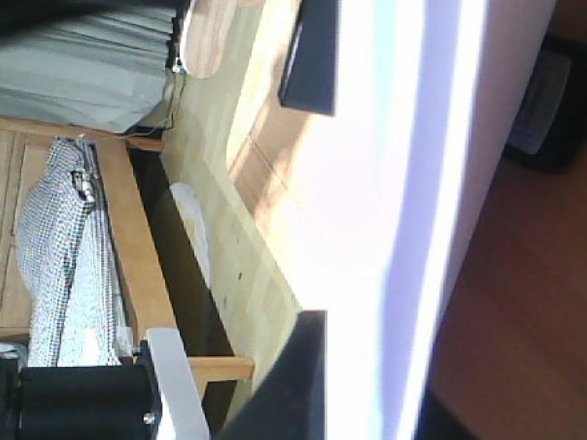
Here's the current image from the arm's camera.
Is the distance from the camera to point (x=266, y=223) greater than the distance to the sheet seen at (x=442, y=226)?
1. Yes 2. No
1
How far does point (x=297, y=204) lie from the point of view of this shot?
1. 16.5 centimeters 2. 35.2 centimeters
2
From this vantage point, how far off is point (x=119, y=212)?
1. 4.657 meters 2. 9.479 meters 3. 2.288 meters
3
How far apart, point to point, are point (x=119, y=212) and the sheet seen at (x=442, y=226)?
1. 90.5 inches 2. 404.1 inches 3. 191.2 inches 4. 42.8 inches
1
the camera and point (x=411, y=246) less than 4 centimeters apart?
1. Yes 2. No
2
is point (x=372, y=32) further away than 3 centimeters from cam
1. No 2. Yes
2
